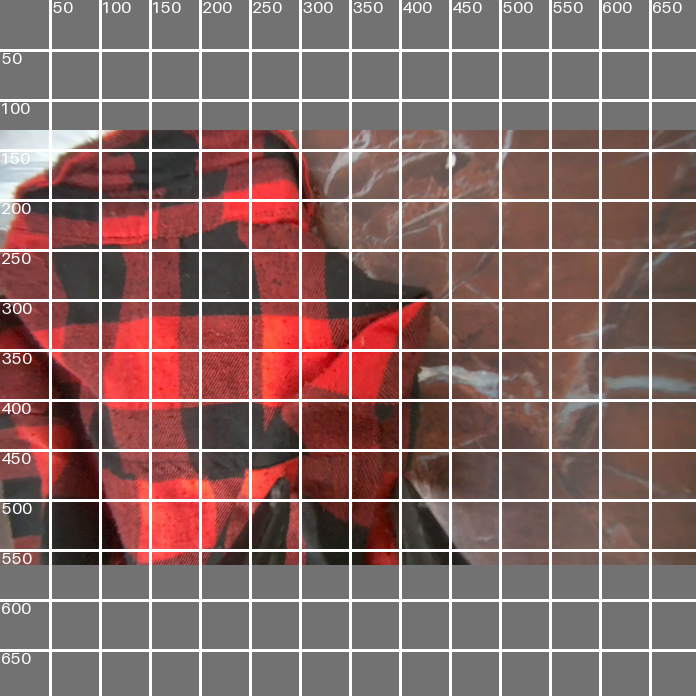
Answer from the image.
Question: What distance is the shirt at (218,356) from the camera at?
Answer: Maybe 0.111 m.

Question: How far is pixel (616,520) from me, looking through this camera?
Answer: About 0.085 m from the camera.

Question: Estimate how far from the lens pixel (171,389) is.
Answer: 0.112 m or so.

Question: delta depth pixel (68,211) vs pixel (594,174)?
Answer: Estimated 0.040 m.

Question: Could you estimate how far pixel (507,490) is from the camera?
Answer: 0.094 m from the camera.

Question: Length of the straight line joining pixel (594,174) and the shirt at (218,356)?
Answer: The distance is about 0.156 m.

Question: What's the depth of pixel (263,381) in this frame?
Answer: Close to 0.109 m.

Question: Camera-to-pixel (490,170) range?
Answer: Somewhere near 0.092 m.

